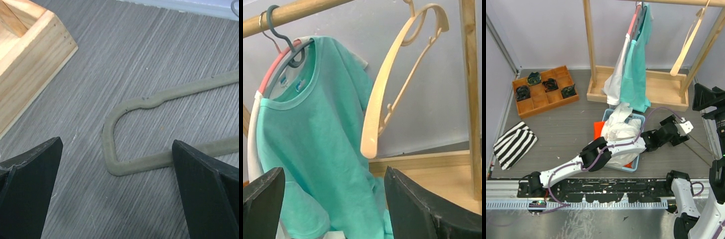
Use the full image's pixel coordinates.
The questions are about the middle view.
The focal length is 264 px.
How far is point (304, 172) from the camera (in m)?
0.502
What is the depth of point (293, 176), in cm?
47.5
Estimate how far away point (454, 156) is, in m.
0.754
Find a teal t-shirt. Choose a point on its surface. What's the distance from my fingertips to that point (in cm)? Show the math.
Where the fingertips would meet: at (333, 172), depth ≈ 14.9 cm
Teal t-shirt: at (322, 157), depth ≈ 55.2 cm
Ahead = object depth − fingertip depth = 55.2 − 14.9 = 40.3 cm
Right of the fingertips ≈ -3.0 cm
Down from the fingertips ≈ 1.7 cm
Total distance = √(ahead² + right² + down²) = √(40.3² + (-3.0)² + 1.7²) = 40.4 cm
